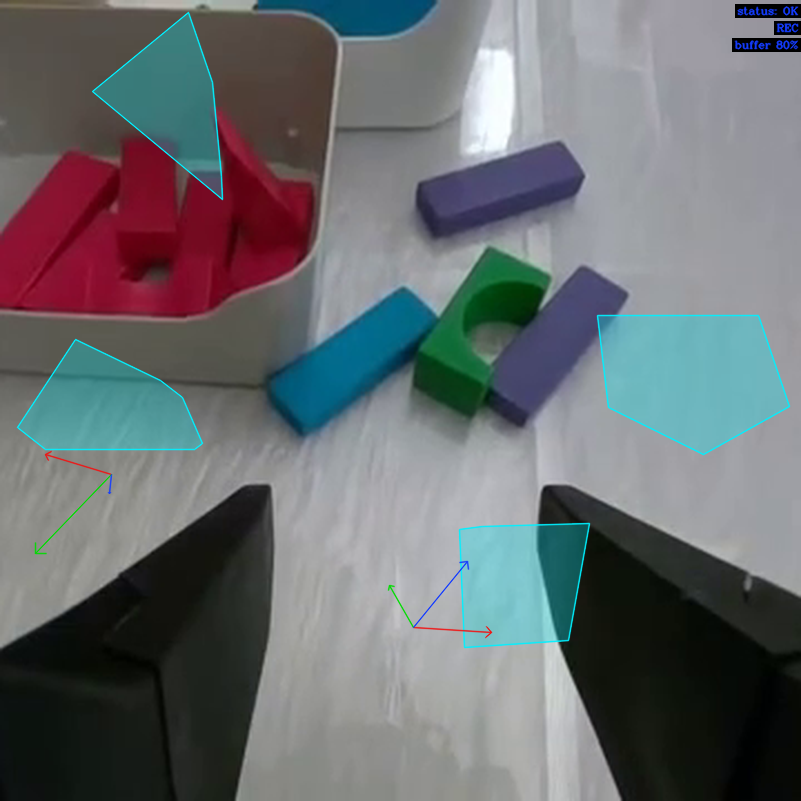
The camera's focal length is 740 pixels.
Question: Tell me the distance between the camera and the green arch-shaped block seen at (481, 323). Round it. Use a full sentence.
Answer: Measured from the camera, the green arch-shaped block seen at (481, 323) is 32 cm away.

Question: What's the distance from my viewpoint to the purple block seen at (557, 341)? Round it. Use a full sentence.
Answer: The z-distance from the camera to the purple block seen at (557, 341) is 30 cm.

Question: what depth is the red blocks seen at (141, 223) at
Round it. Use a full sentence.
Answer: The estimated depth of the red blocks seen at (141, 223) from the camera is 32 cm.

